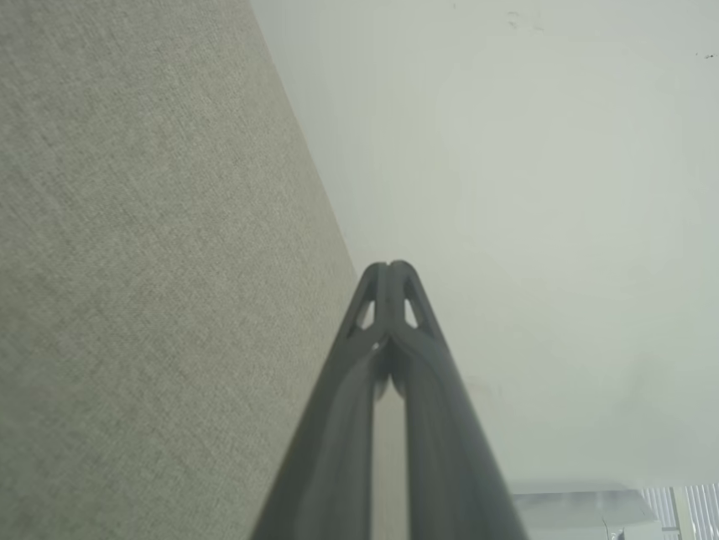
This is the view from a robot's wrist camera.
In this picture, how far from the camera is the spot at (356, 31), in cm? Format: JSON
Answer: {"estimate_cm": 51.4}
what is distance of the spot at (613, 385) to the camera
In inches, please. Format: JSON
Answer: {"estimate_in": 34.3}
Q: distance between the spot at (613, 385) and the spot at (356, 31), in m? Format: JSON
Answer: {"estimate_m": 0.875}
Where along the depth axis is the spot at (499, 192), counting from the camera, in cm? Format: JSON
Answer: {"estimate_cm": 62.6}
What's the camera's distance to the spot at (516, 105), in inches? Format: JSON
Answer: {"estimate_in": 21.3}
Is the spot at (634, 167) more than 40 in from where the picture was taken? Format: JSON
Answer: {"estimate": false}
